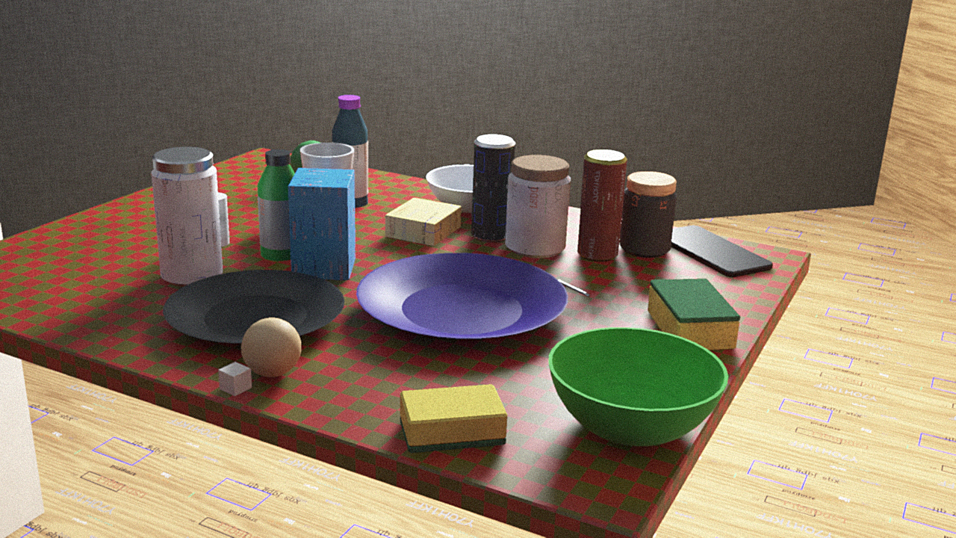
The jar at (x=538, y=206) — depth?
1.27 m.

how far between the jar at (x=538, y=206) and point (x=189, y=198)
0.42 m.

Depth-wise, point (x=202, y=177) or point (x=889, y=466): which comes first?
Point (x=202, y=177).

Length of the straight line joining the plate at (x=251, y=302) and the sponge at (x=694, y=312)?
0.48 m.

